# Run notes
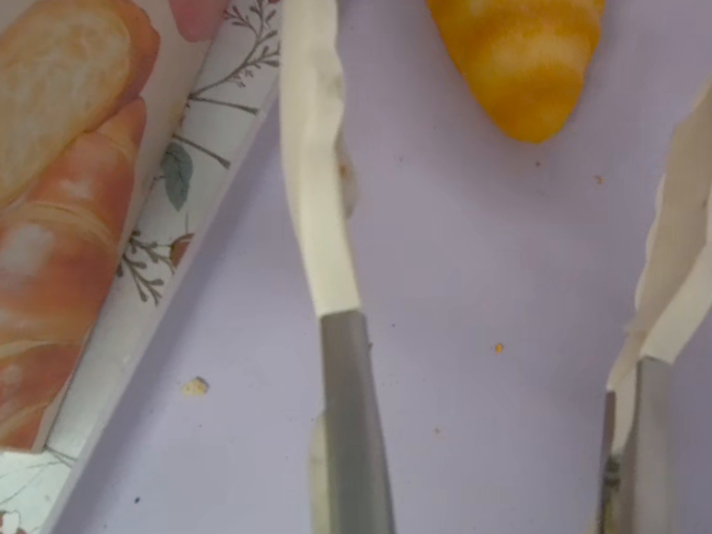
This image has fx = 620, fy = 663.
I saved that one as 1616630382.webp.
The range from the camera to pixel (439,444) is 0.186 metres.
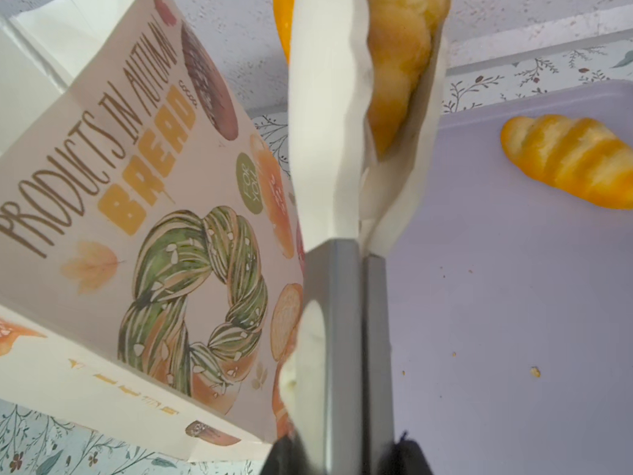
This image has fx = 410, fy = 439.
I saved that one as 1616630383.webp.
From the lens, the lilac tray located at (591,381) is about 0.256 metres away.
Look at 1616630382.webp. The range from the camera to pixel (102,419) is 0.194 metres.
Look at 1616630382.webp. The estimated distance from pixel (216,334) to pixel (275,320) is 0.018 metres.
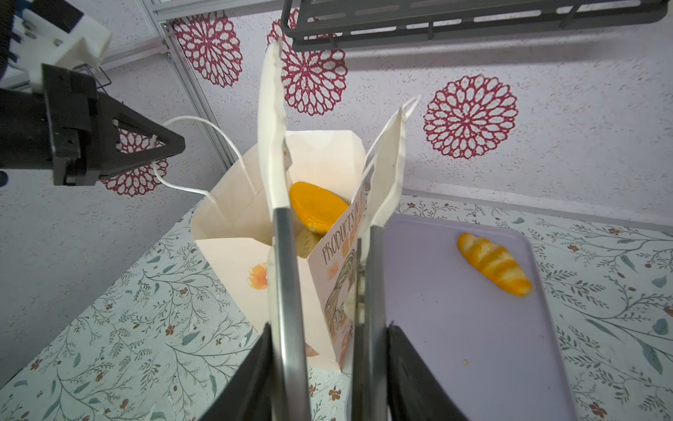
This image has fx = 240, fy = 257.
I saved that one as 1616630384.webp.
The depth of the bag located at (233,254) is 0.216 metres.
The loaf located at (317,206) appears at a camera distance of 0.354 metres.
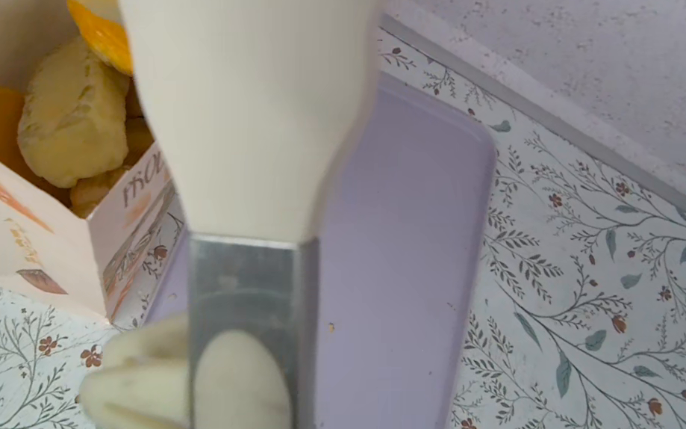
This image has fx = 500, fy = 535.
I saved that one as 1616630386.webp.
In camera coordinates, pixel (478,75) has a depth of 0.620 metres.
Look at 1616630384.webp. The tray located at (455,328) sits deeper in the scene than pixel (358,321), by 0.283 metres.
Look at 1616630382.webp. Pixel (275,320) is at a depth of 0.207 metres.
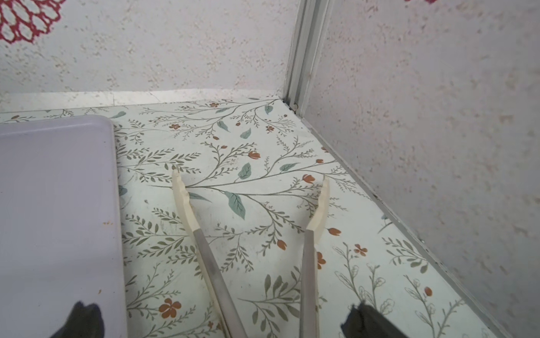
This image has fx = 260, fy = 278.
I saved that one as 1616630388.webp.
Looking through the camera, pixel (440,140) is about 0.313 metres away.
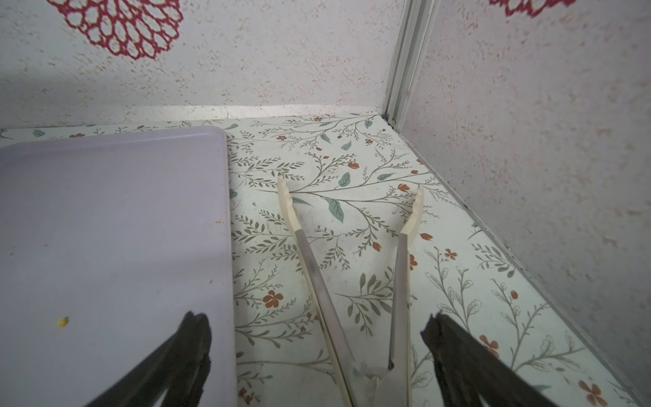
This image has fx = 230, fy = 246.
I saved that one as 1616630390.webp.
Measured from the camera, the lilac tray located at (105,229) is 0.217 metres away.
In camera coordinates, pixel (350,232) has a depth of 0.237 metres.
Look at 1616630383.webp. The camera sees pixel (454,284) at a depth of 0.331 metres.
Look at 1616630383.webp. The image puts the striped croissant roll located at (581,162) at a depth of 0.306 metres.
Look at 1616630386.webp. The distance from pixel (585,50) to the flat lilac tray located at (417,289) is 0.310 metres.
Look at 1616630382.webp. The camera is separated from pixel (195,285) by 0.210 metres.
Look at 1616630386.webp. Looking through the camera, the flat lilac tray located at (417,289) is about 0.494 metres away.
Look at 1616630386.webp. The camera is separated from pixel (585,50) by 0.583 metres.
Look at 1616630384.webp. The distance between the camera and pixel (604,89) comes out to 0.384 metres.
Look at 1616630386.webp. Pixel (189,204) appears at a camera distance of 0.060 metres.
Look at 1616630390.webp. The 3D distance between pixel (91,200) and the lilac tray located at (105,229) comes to 0.052 metres.
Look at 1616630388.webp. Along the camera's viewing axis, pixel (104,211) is 0.224 metres out.
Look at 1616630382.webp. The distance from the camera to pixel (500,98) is 0.194 metres.
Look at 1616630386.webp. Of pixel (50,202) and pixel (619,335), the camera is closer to pixel (50,202).
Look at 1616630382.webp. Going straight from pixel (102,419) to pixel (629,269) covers 0.164 metres.
